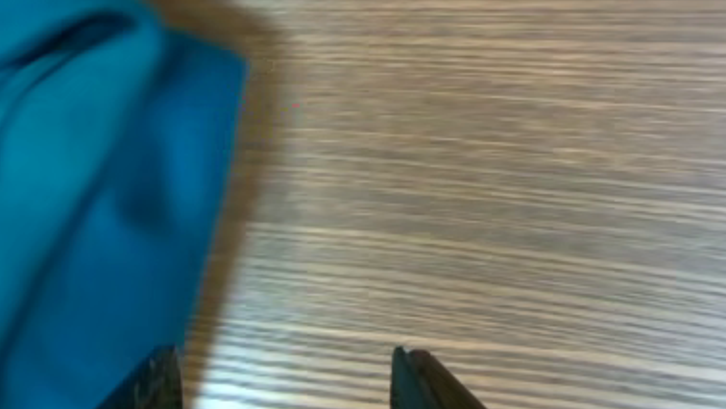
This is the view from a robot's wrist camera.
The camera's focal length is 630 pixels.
Question: Which of the spot at pixel <73, 104> and the spot at pixel <398, 246> is at the front, depth-wise? Reply in plain English.
Answer: The spot at pixel <73, 104>, it seems.

Question: Find the depth of the spot at pixel <173, 235>. Give it in cm. Reply in plain English.
Answer: 19.4cm from the camera.

Question: Tell me how far into the scene the spot at pixel <277, 202> sits, measured from the camera. Give it in cm. Reply in plain English.
Answer: The depth is 21.2cm.

Question: Depth estimate for the spot at pixel <684, 175>, please. Give it in cm. Reply in plain English.
Answer: Approximately 18.9cm.

Question: Determine whether the spot at pixel <229, 336> is positioned at a distance of less than 10cm from the camera. True or false?
Answer: False

